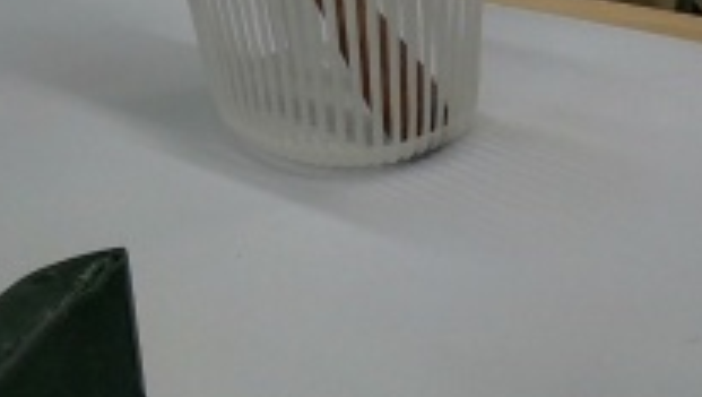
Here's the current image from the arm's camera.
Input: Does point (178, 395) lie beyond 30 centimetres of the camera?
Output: No.
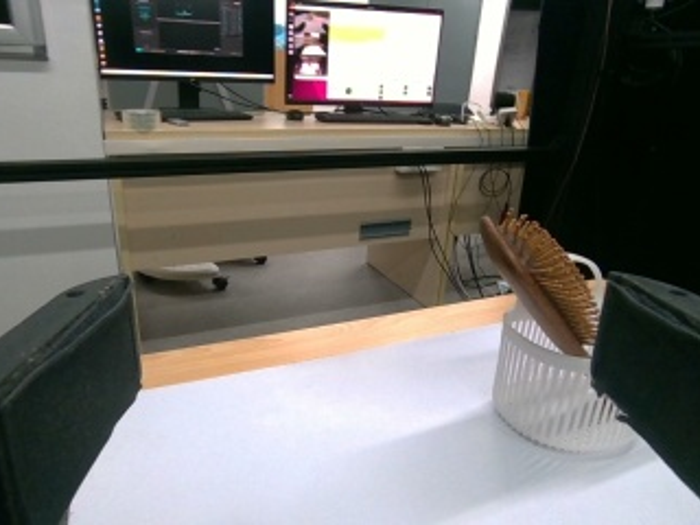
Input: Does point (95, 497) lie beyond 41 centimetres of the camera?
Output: No.
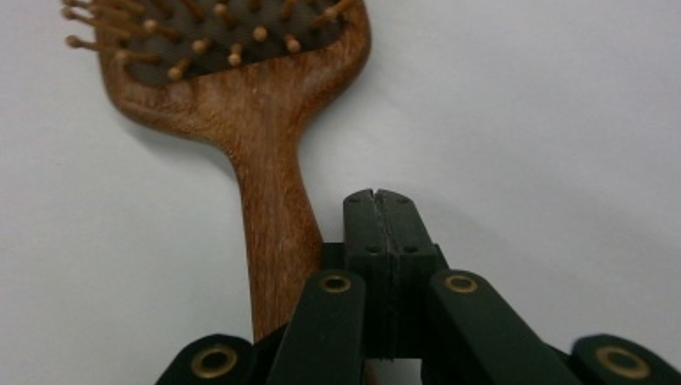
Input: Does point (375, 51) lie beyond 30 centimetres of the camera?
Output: No.
